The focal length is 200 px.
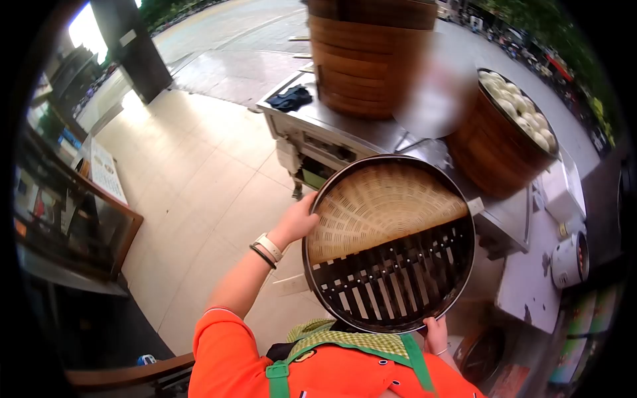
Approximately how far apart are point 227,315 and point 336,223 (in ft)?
0.959

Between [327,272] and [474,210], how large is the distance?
43.5cm

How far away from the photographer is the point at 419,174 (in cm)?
47.2

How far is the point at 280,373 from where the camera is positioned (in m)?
0.167

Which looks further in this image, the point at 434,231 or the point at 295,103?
the point at 295,103

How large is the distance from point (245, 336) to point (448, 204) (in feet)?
1.603

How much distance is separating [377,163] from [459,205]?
23.3 centimetres

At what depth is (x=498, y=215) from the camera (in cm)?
51.1

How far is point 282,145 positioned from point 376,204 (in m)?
0.587

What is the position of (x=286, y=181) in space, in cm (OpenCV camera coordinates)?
(-29.2, -18.7, 151.6)

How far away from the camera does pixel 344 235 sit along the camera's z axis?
429 mm

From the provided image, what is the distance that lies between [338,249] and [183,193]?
5.692 feet

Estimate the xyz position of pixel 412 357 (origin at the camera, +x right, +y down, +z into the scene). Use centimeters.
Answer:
(12.2, 21.1, 20.5)

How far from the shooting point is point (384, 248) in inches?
17.85

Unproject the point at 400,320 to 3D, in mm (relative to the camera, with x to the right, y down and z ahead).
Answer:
(183, 277, 412)

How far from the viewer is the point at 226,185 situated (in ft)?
4.980

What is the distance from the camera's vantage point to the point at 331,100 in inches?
27.12

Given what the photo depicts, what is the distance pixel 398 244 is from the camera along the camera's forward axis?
452 mm

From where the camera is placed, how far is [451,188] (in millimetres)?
440
